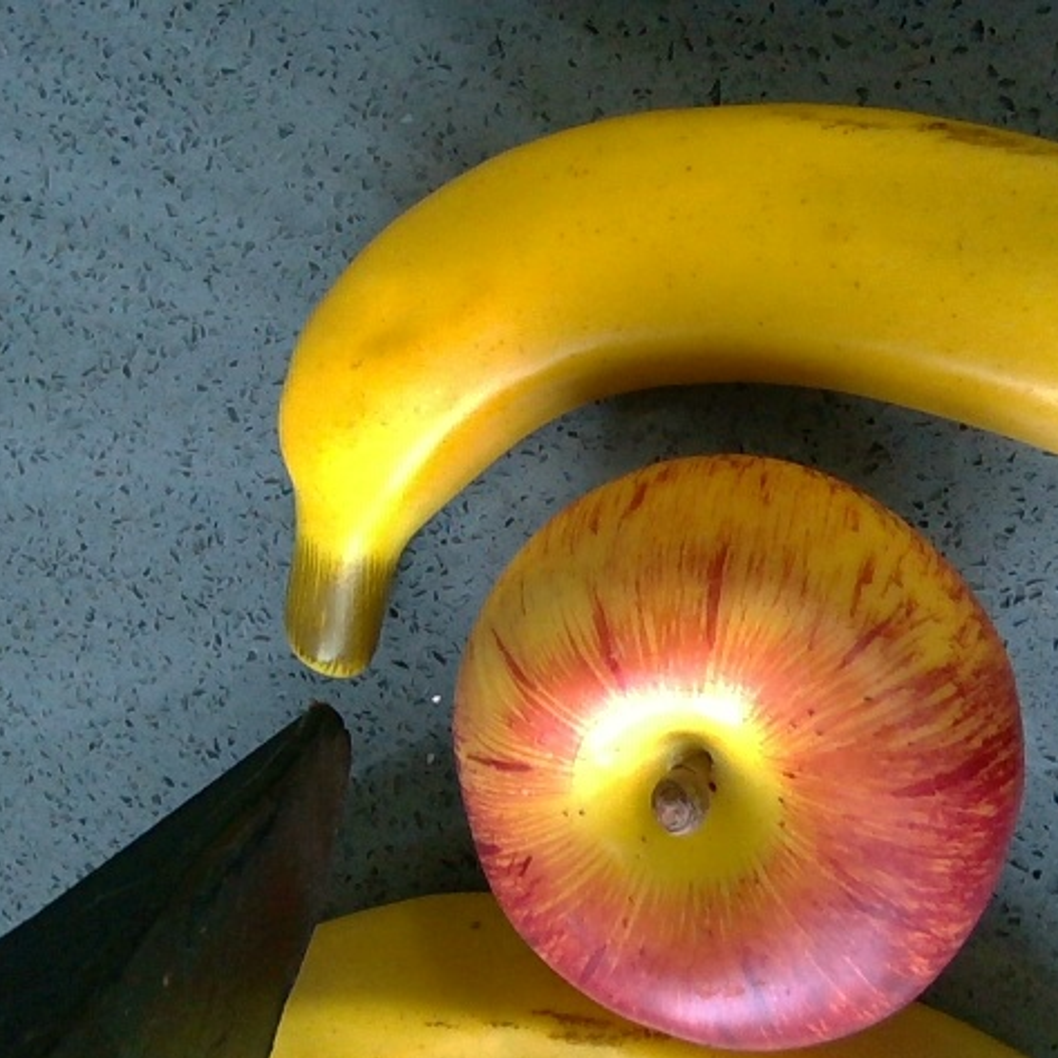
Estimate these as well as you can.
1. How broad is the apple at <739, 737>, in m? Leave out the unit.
0.067
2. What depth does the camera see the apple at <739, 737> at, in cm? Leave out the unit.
9.8
